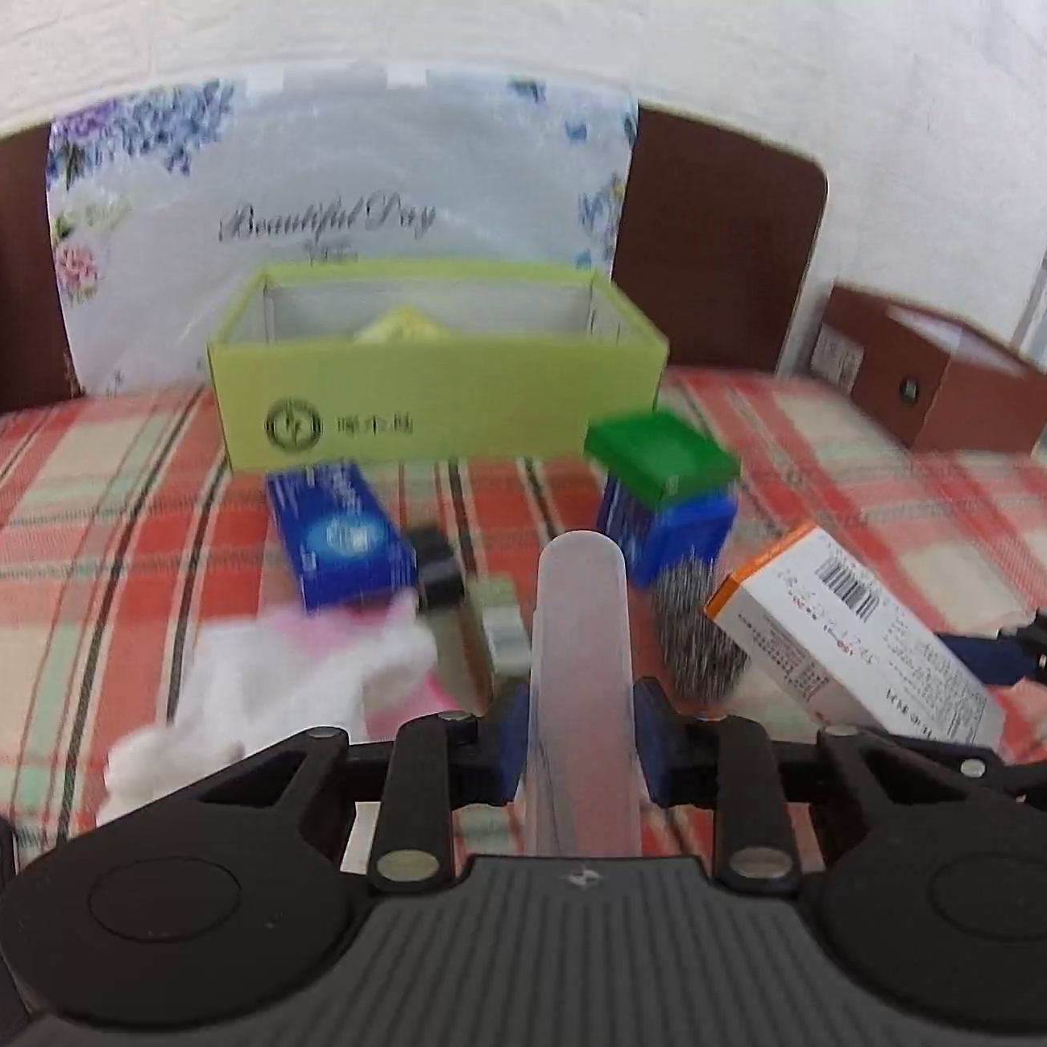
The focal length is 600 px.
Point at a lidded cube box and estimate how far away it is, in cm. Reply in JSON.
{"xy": [663, 500], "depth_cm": 28.5}
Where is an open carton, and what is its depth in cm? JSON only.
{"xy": [438, 395], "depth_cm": 34.1}
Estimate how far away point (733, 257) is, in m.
0.508
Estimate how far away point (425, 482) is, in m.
0.360
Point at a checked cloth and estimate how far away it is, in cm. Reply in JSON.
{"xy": [68, 515], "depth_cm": 27.5}
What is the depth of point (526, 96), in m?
0.365
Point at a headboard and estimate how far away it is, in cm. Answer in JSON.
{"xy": [713, 241], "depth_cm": 49.2}
